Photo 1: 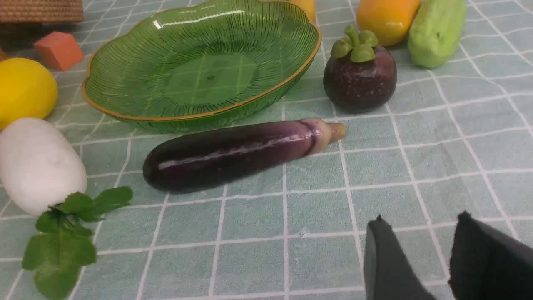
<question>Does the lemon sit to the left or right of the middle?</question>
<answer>left</answer>
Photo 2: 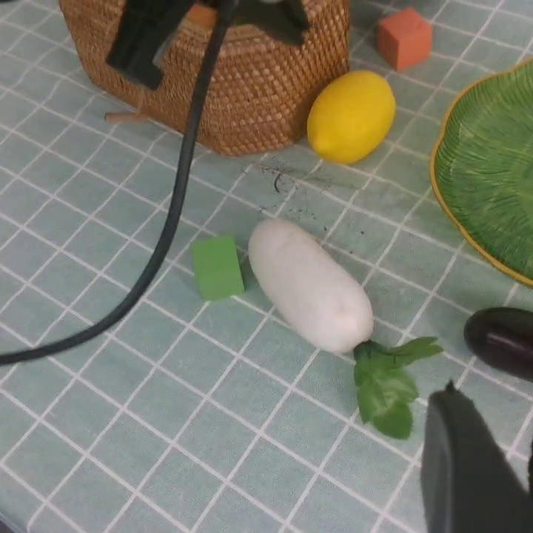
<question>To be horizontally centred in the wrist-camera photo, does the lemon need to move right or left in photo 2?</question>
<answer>left</answer>
